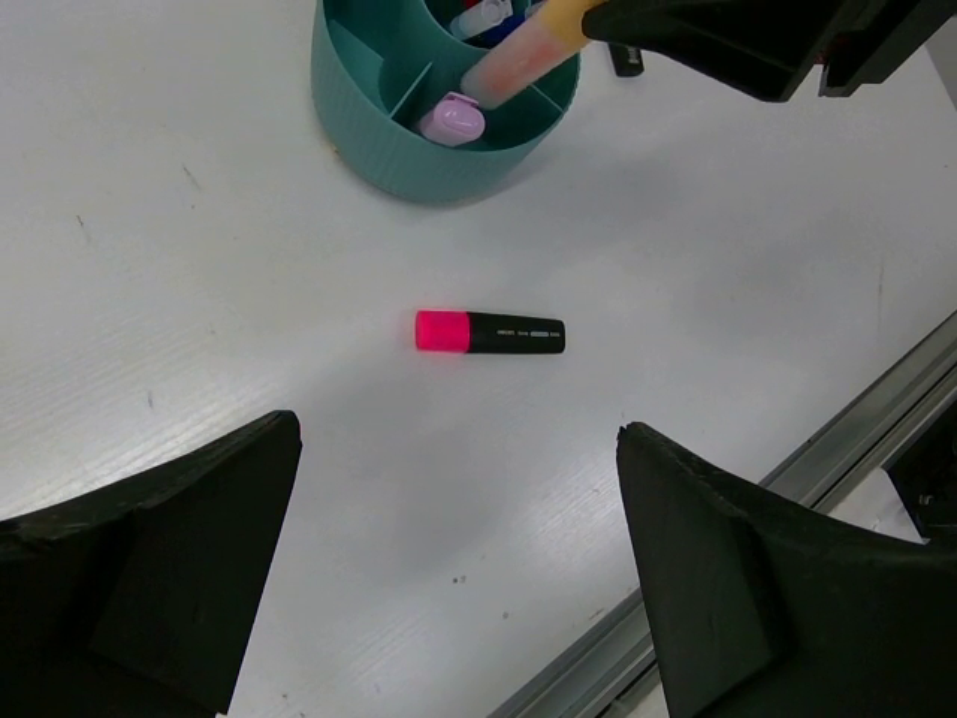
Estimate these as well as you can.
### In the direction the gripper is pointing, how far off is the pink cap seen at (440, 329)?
6.7 inches from the fingertips.

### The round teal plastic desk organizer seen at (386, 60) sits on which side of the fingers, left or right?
Left for the round teal plastic desk organizer seen at (386, 60).

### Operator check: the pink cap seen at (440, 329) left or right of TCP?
Left, I think.

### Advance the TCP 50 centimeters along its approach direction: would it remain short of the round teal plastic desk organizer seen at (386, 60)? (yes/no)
no

